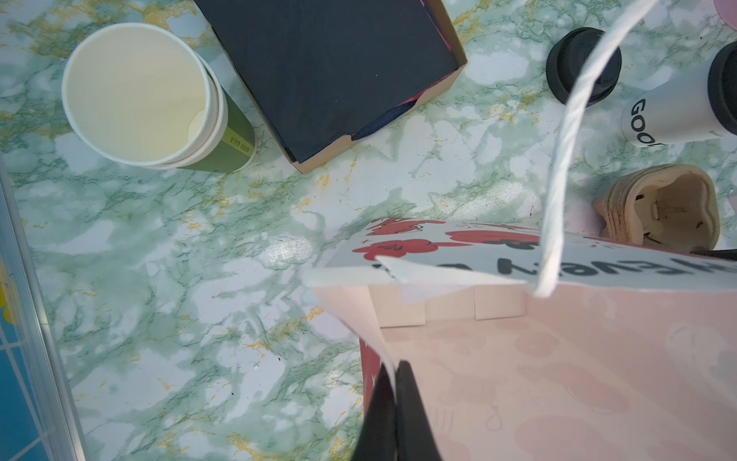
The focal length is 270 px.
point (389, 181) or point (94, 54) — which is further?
point (389, 181)

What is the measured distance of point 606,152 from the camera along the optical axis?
342 millimetres

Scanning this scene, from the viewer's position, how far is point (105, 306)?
0.32 metres

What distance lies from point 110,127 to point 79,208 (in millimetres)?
170

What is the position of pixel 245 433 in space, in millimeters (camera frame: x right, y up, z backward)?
(-139, -216, -331)

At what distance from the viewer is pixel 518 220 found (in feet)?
1.11

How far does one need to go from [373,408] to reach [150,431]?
0.38 meters

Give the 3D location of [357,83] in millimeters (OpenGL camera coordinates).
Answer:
(-10, 138, -272)

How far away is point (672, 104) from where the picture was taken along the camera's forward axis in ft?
0.90

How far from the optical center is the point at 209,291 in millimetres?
323

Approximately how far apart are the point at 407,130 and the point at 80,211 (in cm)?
36.3

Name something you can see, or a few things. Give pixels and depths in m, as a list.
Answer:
- white paper cup [679, 118]: 0.272 m

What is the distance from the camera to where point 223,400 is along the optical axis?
329 millimetres

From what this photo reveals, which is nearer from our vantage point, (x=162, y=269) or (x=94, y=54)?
(x=94, y=54)

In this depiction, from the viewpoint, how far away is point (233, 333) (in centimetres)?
32.6

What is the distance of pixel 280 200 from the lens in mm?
323

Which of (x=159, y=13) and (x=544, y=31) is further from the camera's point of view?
(x=544, y=31)

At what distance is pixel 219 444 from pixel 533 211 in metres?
0.45
